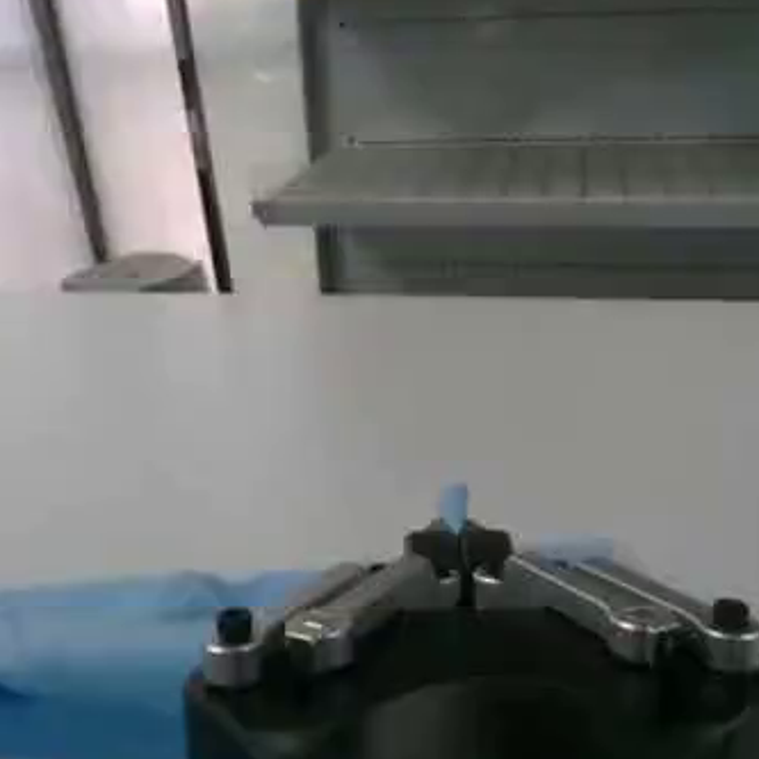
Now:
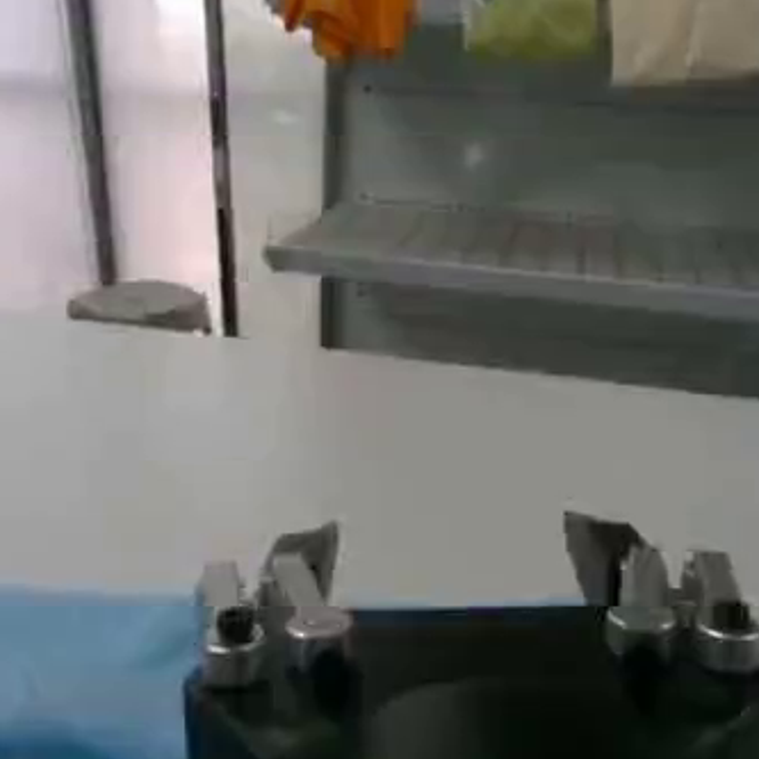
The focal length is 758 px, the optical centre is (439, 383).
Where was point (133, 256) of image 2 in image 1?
[121, 229]
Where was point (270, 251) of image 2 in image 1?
[258, 206]
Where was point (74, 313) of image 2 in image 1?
[64, 289]
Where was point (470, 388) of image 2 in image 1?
[481, 321]
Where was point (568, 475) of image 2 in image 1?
[598, 402]
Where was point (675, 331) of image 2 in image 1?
[689, 249]
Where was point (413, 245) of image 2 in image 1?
[407, 184]
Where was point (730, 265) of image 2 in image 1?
[743, 172]
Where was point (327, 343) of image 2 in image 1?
[327, 289]
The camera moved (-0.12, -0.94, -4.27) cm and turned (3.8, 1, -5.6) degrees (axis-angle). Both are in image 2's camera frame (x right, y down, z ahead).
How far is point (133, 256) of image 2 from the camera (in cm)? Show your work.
In image 1: (121, 229)
Lens distortion: small
With the camera's turn undone = (121, 229) rotated by (-3.8, -1, 5.6) degrees = (124, 249)
Parallax in x = 124 - 133 = -9 px, too small to triangulate
Estimated depth: about 191.0 cm
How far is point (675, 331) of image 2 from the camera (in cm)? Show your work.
In image 1: (689, 249)
Lens distortion: small
With the camera's turn undone = (689, 249) rotated by (-3.8, -1, 5.6) degrees = (682, 325)
Parallax in x = 682 - 675 = 7 px, too small to triangulate
Estimated depth: about 142.3 cm
